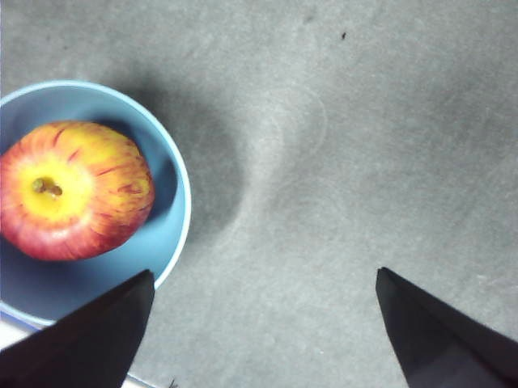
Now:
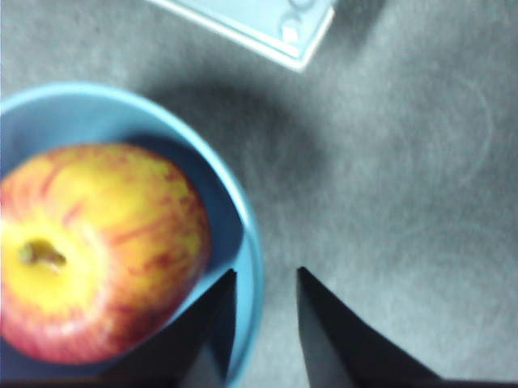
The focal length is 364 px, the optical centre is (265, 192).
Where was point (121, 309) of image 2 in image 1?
[103, 215]
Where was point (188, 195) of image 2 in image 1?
[140, 156]
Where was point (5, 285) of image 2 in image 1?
[20, 206]
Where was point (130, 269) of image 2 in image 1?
[109, 190]
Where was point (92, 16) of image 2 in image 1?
[61, 38]
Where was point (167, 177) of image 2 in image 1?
[127, 143]
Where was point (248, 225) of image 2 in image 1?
[182, 165]
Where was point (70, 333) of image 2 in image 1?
[69, 233]
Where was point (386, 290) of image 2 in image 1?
[271, 223]
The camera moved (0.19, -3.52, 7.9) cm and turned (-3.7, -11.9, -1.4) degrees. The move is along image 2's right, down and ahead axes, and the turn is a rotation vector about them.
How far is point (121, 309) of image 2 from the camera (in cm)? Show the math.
In image 1: (103, 215)
Lens distortion: small
Corrected for the turn = (103, 215) rotated by (3.7, 11.9, 1.4) degrees = (187, 188)
Parallax in y = 188 - 309 = -121 px
Pixels from centre = 188 - 192 = -4 px
Depth = (focal length * move down - pixels from centre * move ahead) / parallax = (364 * (-3.52) - (-4) * 7.9) / (-121) = (-1281.28 - (-31.6)) / (-121) = -1249.68 / (-121) = 10.3 cm
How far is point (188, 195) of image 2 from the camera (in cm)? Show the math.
In image 1: (140, 156)
Lens distortion: small
Corrected for the turn = (140, 156) rotated by (3.7, 11.9, 1.4) degrees = (220, 132)
Parallax in y = 132 - 195 = -63 px
Pixels from centre = 132 - 192 = -60 px
Depth = (focal length * move down - pixels from centre * move ahead) / parallax = (364 * (-3.52) - (-60) * 7.9) / (-63) = (-1281.28 - (-474)) / (-63) = -807.28 / (-63) = 12.8 cm
